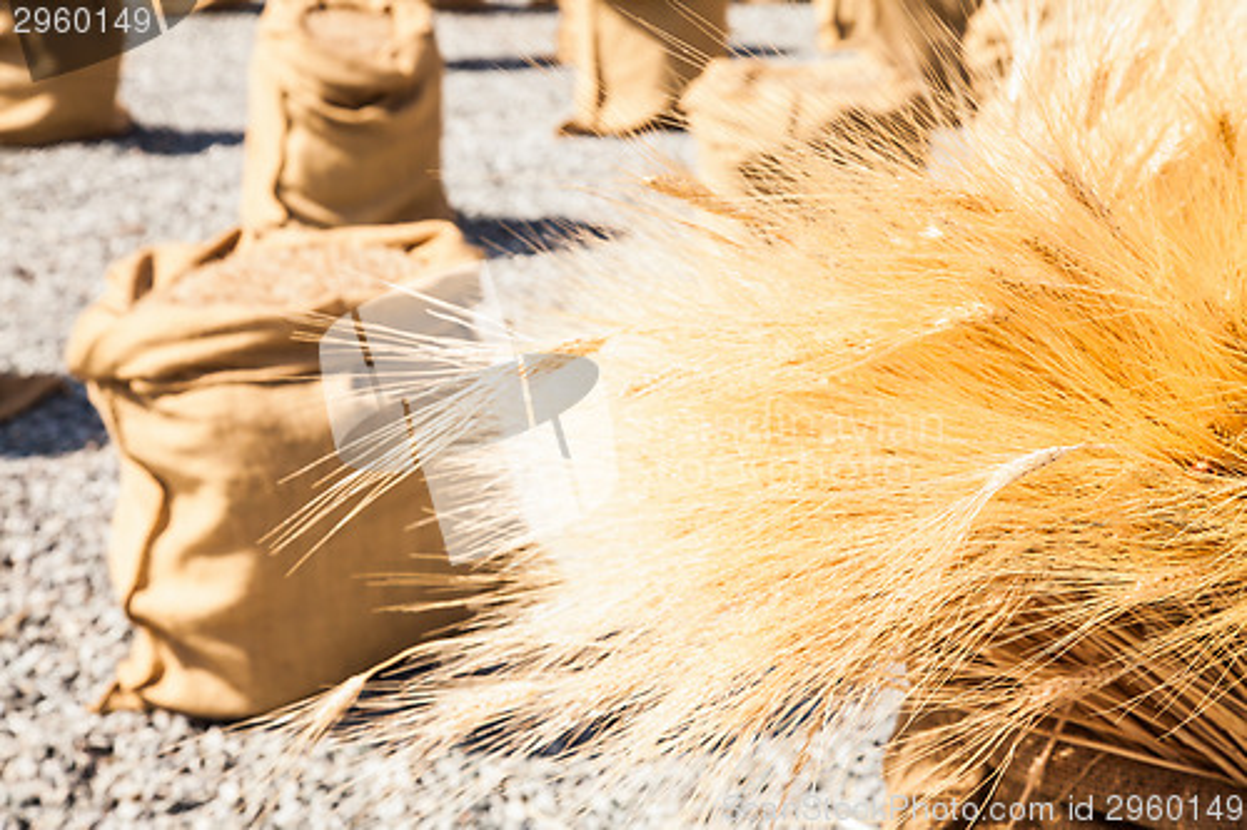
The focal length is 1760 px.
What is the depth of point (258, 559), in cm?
196.5
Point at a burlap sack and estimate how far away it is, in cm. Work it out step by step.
Location: (243, 477)
Edges: (233, 233), (263, 711)
Apparent span = sqrt((263 - 233)^2 + (711 - 233)^2) = 479 px
Actual span: about 54.0 cm
Depth = focal length * actual span / apparent span = 1760 * 54.0 / 479 = 198.4 cm
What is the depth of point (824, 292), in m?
1.304
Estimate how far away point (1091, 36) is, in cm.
136.2
